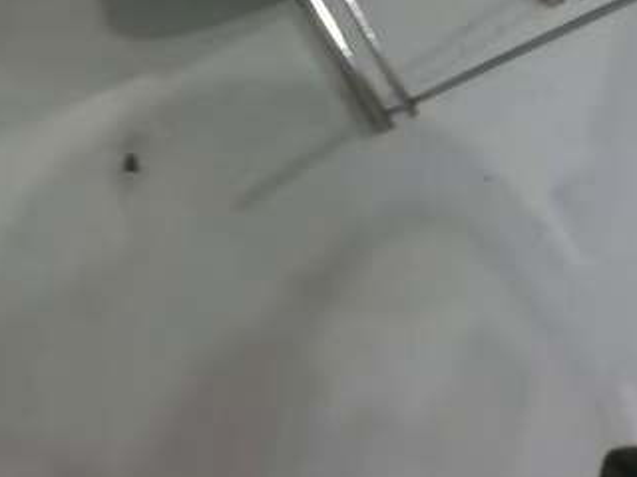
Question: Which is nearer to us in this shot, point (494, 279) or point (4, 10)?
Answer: Point (4, 10).

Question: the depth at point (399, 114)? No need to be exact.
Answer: 33 cm.

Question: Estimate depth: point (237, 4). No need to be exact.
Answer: 30 cm.

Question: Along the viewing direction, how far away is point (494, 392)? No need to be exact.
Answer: 33 cm.

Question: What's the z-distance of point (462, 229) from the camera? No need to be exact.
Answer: 33 cm.

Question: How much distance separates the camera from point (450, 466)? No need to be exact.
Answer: 31 cm.

